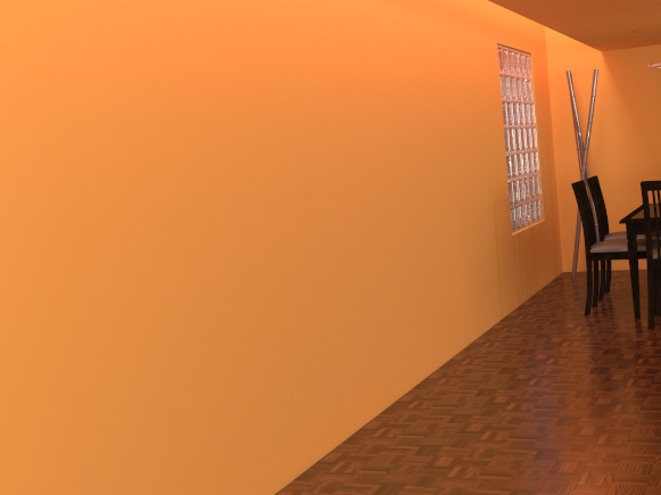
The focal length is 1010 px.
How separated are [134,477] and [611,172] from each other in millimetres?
6079

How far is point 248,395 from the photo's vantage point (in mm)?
3157

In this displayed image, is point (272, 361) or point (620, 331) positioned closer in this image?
point (272, 361)

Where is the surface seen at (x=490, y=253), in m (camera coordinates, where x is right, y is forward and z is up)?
(0.96, 6.03, -0.03)

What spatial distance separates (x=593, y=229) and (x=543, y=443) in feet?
9.60

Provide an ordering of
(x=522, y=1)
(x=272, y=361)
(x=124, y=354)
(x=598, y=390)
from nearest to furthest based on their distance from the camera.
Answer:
(x=124, y=354) < (x=272, y=361) < (x=598, y=390) < (x=522, y=1)

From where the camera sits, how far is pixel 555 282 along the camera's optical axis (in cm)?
757

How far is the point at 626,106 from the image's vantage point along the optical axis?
307 inches

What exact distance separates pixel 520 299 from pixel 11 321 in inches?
193

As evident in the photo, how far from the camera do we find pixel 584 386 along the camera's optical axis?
4350 millimetres

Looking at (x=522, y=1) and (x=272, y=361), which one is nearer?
(x=272, y=361)

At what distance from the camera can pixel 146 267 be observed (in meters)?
2.67

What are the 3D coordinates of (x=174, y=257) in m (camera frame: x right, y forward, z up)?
(-0.43, 2.80, -0.03)

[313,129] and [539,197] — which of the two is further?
[539,197]

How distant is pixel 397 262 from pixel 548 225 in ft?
11.4

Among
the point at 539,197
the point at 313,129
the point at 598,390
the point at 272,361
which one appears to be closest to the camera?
the point at 272,361

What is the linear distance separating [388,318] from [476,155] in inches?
70.9

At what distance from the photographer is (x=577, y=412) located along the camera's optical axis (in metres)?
3.94

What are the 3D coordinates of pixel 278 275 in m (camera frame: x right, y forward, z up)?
(-0.18, 3.39, -0.09)

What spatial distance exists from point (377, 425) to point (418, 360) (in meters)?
0.72

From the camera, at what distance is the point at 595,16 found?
5.50m

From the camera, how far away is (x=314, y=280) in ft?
12.0

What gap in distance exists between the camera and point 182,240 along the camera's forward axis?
2841 millimetres
